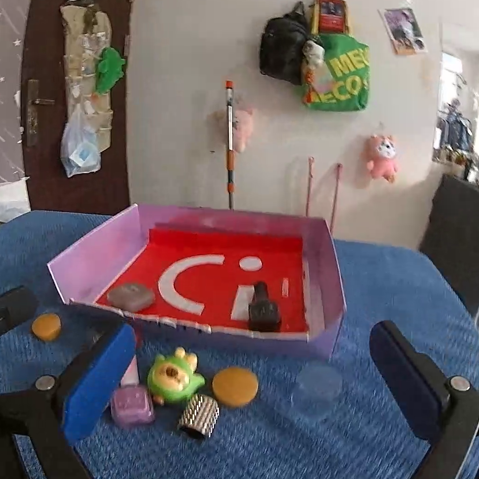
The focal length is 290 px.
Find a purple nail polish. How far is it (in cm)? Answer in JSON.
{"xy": [132, 404], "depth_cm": 18.5}
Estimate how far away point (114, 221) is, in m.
0.397
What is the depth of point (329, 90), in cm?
113.5
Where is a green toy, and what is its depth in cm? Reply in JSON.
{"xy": [174, 378], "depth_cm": 20.3}
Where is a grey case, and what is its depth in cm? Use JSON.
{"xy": [130, 294], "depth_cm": 30.7}
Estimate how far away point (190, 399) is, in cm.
20.1
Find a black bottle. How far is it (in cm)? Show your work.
Location: (263, 314)
Endpoints: (248, 306), (277, 306)
Span in the image = 277 - 248 = 29 px
Actual span: about 3.2 cm
Depth = focal length * actual span / span in the image = 290 * 3.2 / 29 = 32.0 cm
